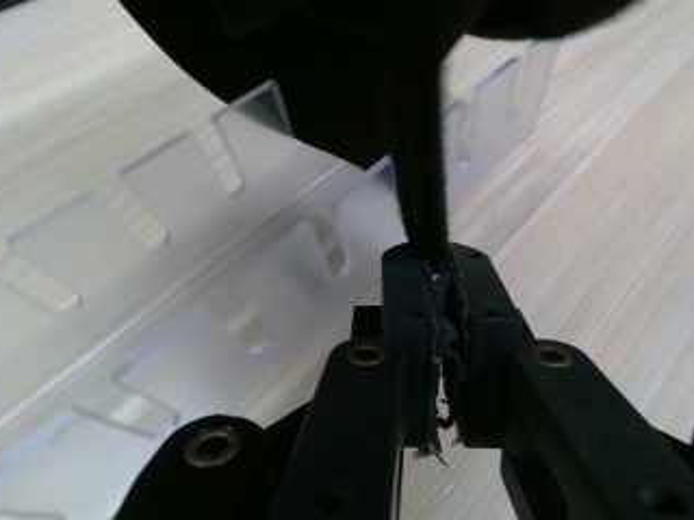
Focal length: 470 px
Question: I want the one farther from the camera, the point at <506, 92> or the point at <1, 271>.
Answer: My answer is the point at <1, 271>.

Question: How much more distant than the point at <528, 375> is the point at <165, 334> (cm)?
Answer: by 6.0 centimetres

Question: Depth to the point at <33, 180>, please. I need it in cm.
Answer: Estimated at 27.1 centimetres.

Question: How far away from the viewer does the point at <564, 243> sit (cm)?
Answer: 21.4 centimetres or so.

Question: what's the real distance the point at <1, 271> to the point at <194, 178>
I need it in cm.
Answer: Roughly 11.9 centimetres in a straight line.

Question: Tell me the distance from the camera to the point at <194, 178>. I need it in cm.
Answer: It's about 18.9 centimetres away.

